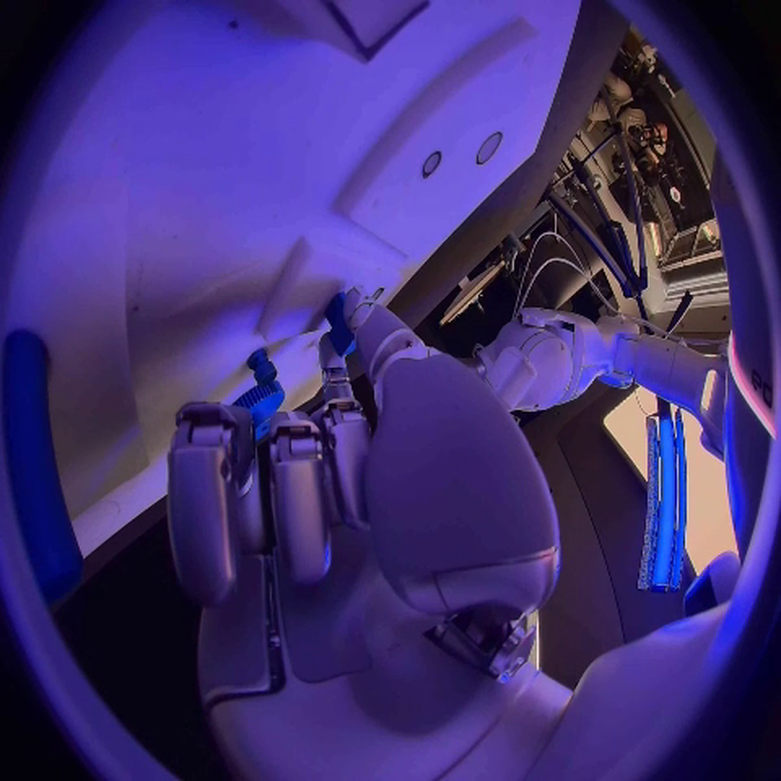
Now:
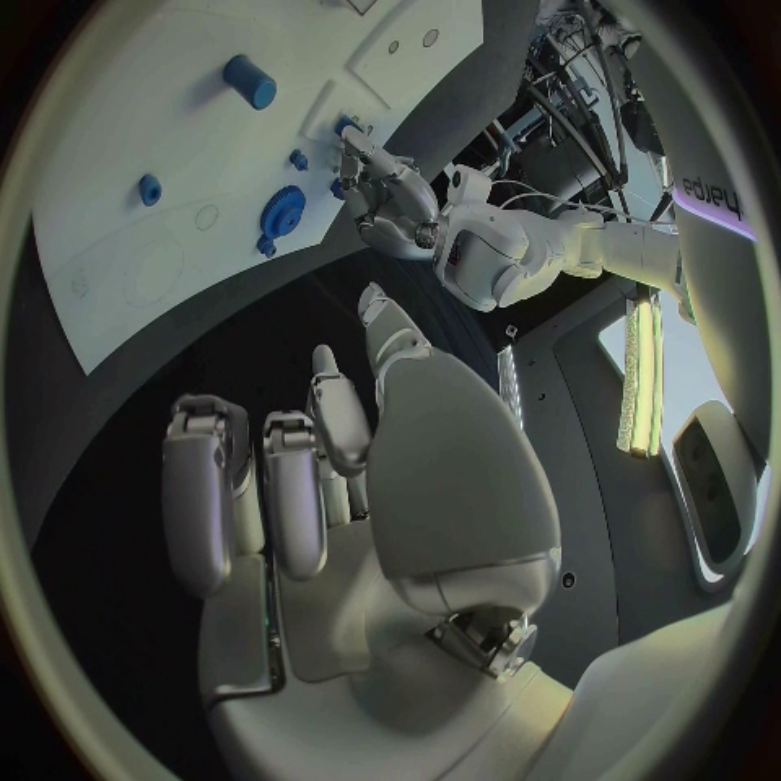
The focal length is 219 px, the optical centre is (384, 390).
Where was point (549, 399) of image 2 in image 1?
[555, 494]
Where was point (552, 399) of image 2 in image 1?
[559, 494]
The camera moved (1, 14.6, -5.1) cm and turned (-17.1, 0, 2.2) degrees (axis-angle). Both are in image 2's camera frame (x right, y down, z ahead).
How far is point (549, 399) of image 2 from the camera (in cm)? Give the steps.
In image 1: (555, 494)
Lens distortion: too large to triangulate
Depth ≈ 180.4 cm
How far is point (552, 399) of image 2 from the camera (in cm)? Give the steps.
In image 1: (559, 494)
Lens distortion: too large to triangulate
Depth ≈ 177.2 cm
